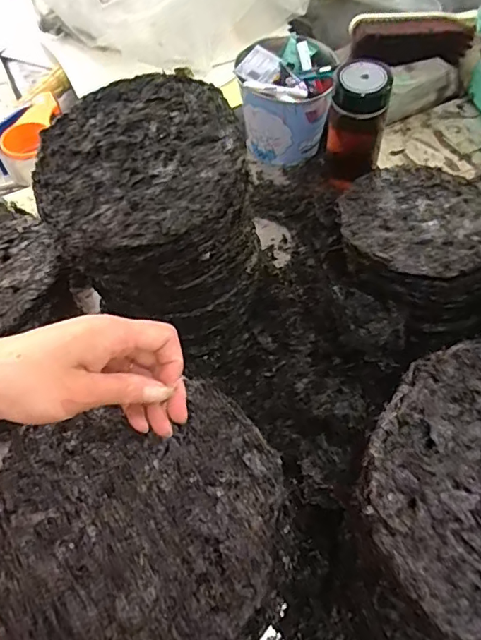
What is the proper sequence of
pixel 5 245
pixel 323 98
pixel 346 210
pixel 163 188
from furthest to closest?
1. pixel 323 98
2. pixel 346 210
3. pixel 5 245
4. pixel 163 188

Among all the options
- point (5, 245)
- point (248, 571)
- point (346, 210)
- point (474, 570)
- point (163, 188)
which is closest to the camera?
point (474, 570)

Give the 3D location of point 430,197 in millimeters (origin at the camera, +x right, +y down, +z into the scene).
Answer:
(246, -158, 664)

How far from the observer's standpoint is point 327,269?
70.1 centimetres

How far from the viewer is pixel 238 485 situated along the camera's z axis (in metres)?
0.36

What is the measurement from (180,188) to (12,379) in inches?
9.57

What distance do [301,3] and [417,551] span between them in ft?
3.08

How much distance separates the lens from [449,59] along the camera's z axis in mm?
871

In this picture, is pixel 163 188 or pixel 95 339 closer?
pixel 95 339

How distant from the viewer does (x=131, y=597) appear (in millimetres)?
330

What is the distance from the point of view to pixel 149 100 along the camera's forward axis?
51.6 cm

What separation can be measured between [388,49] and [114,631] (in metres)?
0.88

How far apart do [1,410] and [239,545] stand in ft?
0.56

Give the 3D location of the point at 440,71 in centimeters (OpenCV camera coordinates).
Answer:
(32.9, -40.9, 84.2)

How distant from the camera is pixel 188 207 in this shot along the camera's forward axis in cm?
45.9

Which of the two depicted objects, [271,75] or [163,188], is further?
[271,75]

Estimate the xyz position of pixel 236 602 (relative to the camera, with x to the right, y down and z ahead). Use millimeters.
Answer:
(-3, 176, 324)

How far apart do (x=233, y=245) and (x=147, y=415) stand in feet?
0.75

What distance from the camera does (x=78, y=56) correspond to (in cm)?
95.8

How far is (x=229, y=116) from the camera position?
1.620 ft

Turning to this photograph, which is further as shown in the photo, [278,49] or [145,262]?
[278,49]

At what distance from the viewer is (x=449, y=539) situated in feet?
0.97

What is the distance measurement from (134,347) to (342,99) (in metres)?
0.52
